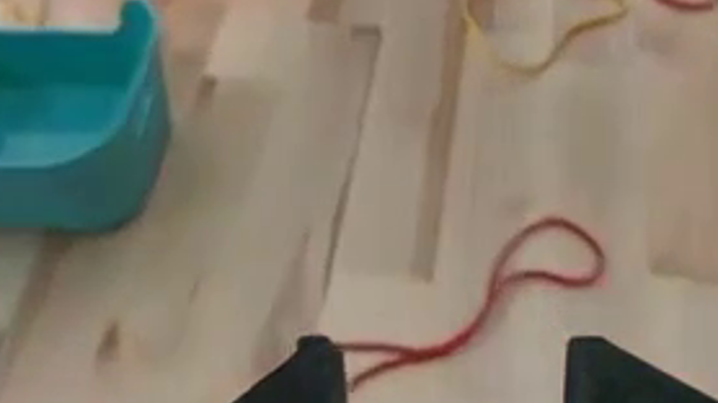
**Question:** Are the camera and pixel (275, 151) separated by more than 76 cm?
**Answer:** nope

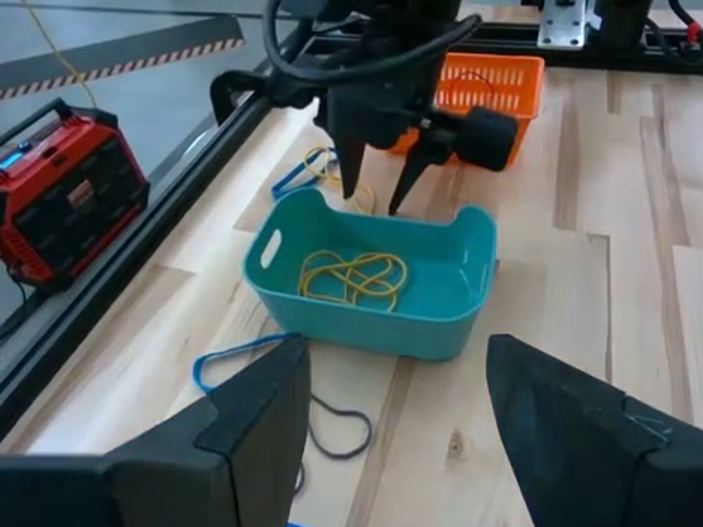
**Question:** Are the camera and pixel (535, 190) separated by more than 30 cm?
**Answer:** yep

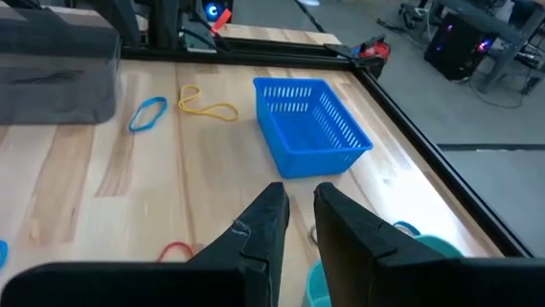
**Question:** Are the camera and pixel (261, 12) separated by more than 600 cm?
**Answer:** nope

